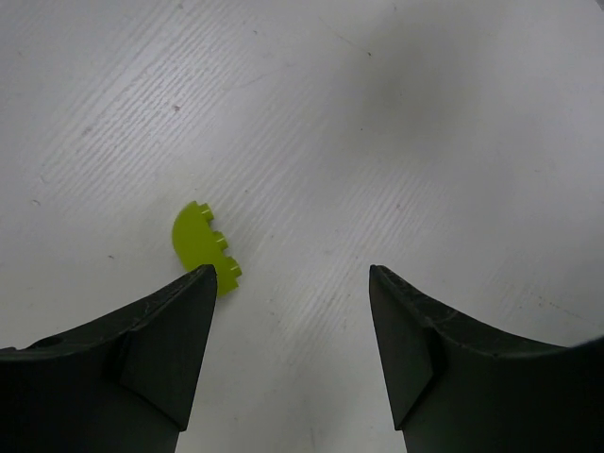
Q1. Does the spot at pixel (54, 291) lie farther from the camera than the spot at pixel (386, 64)?
A1. No.

Q2. how far away is the spot at pixel (83, 229) from the camera in this shot
Round it.
A2. It's about 19 centimeters away.

Q3. At what distance from the camera does the spot at pixel (310, 376) appear? Round it.
A3. Around 23 centimeters.

Q4. What's the depth to the spot at pixel (255, 283)? Round it.
A4. 21 centimeters from the camera.

